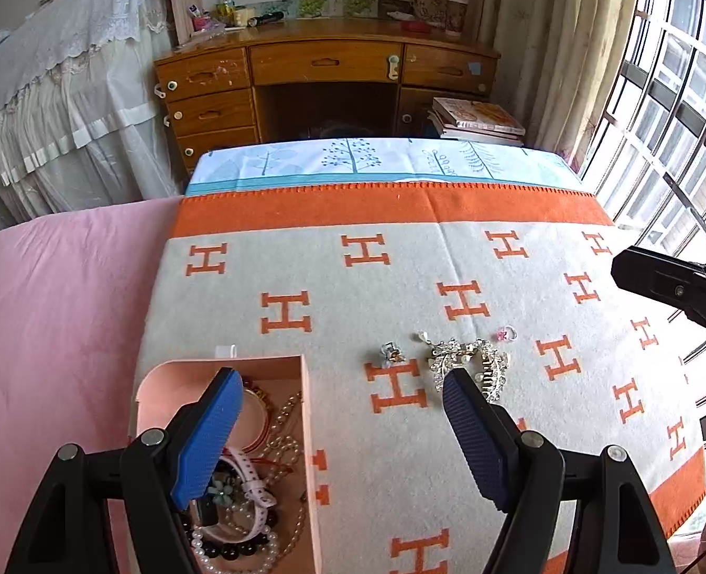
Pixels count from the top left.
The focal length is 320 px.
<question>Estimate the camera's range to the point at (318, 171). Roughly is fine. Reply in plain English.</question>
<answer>Its depth is about 423 mm.</answer>
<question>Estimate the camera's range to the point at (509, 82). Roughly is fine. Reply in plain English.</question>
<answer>Its depth is about 837 mm.</answer>
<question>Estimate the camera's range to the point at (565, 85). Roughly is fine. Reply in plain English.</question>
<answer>Its depth is about 555 mm.</answer>
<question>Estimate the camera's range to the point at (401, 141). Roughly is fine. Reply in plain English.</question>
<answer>Its depth is about 478 mm.</answer>
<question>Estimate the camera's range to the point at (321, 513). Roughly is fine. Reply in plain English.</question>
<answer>Its depth is about 196 mm.</answer>
